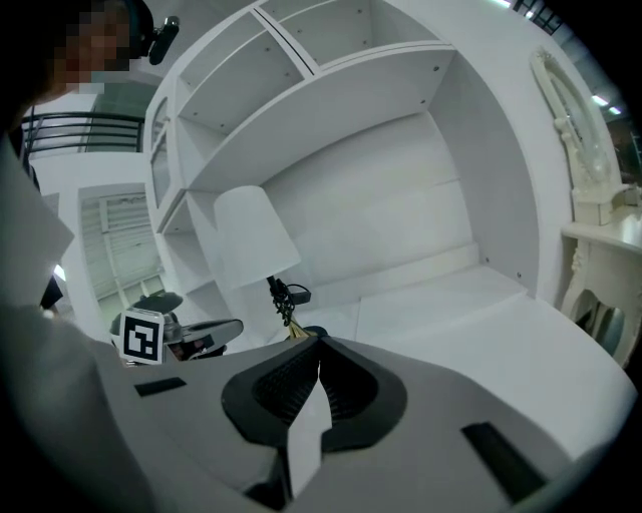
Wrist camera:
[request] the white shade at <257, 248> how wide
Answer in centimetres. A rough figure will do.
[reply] Width-wise, the white shade at <257, 248> comes in at 12 cm.
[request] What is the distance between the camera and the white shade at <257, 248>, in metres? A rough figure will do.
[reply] The white shade at <257, 248> lies at roughly 0.25 m from the camera.
